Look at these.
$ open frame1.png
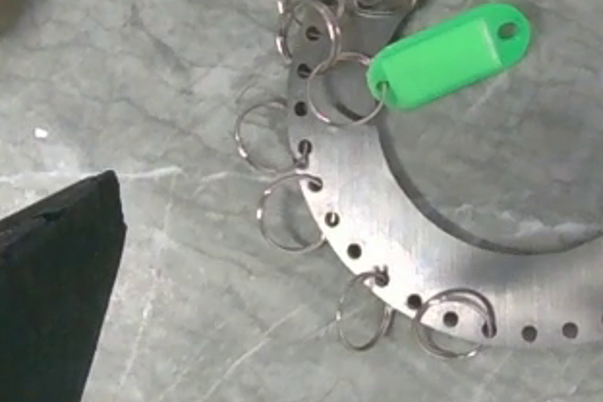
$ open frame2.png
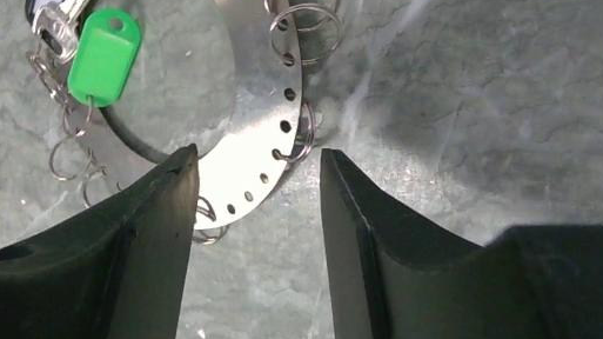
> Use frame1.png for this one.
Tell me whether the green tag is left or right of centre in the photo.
right
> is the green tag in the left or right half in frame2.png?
left
